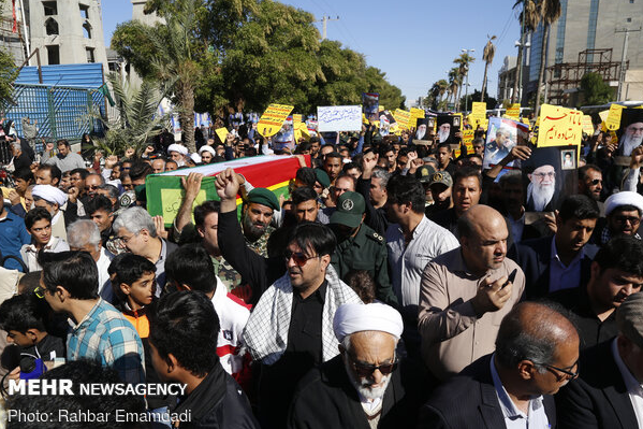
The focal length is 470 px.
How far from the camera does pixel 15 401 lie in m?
1.43

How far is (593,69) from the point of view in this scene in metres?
67.9

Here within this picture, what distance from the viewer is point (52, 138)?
1722cm

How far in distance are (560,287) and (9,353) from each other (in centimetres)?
356

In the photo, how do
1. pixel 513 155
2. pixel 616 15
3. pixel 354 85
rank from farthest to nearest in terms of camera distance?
pixel 616 15
pixel 354 85
pixel 513 155

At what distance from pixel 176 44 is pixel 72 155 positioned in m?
7.08

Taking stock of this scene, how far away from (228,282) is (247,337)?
97 centimetres

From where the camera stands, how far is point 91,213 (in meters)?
4.74

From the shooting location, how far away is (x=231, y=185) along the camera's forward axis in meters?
3.02

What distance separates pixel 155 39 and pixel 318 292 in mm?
14463

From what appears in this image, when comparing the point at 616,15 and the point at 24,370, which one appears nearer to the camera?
the point at 24,370

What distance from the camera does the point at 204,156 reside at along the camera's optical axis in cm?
947

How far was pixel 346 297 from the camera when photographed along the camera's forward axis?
2663 mm

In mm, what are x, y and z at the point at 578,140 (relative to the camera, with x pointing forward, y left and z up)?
(5027, -2706, 781)

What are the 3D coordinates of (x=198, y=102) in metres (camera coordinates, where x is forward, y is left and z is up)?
(20.04, 5.21, 4.71)

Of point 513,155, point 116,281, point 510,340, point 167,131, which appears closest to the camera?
point 510,340

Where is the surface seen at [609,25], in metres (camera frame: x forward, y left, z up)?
(73.89, -44.54, 29.24)

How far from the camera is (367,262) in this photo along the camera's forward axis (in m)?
3.76

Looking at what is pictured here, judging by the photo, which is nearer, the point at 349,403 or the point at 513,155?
the point at 349,403

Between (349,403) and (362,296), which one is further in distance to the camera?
(362,296)

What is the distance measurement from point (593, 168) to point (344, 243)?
3021 mm

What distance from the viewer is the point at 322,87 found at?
111ft

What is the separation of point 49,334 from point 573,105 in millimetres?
66171
